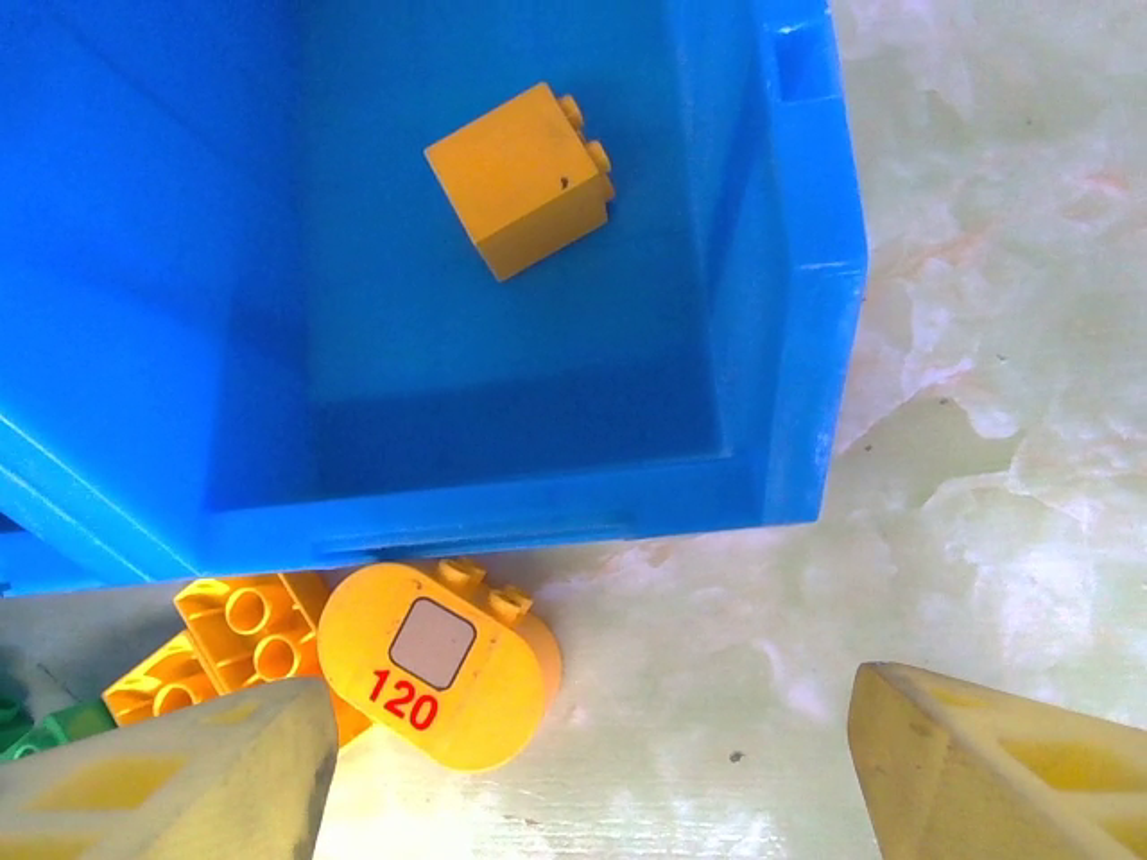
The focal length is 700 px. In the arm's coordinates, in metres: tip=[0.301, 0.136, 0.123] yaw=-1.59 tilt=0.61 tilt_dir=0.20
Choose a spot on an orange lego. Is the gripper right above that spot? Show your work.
Orange lego: pixel (527, 187)
Spot straight below the gripper: (647, 616)
Offset right in the image ≈ -0.024 m
Offset up in the image ≈ 0.116 m
Image right, in the arm's axes = (cos(yaw), sin(yaw)) = (cos(-1.59), sin(-1.59)) = (-0.019, -1.000)
Image up, in the arm's axes = (-sin(yaw), cos(yaw)) = (1.000, -0.019)
Move = offset right * image right + offset up * image up = -0.024 * (-0.019, -1.000) + 0.116 * (1.000, -0.019) = (0.116, 0.022) m
Goal = tip + move = (0.301, 0.136) + (0.116, 0.022) = (0.417, 0.158) m
Distance to move = sqrt(0.116^2 + 0.022^2) = 0.118 m
Lined up (within 0.02 m)? 0.118 >= 0.02, so no
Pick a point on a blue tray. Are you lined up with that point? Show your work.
Blue tray: pixel (269, 366)
Spot straight below the gripper: (647, 616)
Offset right in the image ≈ -0.102 m
Offset up in the image ≈ 0.073 m
Image right, in the arm's axes = (cos(yaw), sin(yaw)) = (cos(-1.59), sin(-1.59)) = (-0.019, -1.000)
Image up, in the arm's axes = (-sin(yaw), cos(yaw)) = (1.000, -0.019)
Move = offset right * image right + offset up * image up = -0.102 * (-0.019, -1.000) + 0.073 * (1.000, -0.019) = (0.075, 0.101) m
Goal = tip + move = (0.301, 0.136) + (0.075, 0.101) = (0.376, 0.237) m
Distance to move = sqrt(0.075^2 + 0.101^2) = 0.126 m
Lined up (within 0.02 m)? 0.126 >= 0.02, so no
